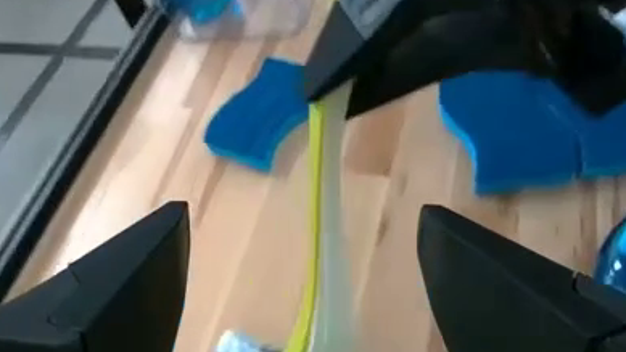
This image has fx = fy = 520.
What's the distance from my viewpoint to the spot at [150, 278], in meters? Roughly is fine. about 0.08 m
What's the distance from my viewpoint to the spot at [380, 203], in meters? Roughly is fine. about 0.39 m
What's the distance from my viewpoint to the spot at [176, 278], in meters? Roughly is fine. about 0.09 m
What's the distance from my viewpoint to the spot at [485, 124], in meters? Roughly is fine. about 0.39 m
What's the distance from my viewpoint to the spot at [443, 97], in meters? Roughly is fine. about 0.41 m
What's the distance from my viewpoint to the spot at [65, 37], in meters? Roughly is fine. about 2.16 m
